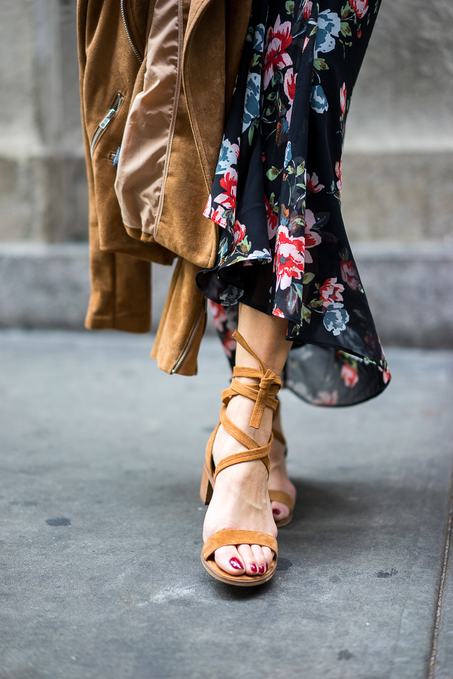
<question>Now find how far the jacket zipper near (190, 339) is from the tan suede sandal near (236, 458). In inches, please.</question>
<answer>about 6.6 inches</answer>
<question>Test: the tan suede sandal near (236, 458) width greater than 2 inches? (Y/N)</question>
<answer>Y</answer>
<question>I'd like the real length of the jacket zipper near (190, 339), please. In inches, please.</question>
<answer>about 4.0 inches</answer>
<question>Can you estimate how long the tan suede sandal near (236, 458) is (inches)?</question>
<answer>about 11.6 inches</answer>
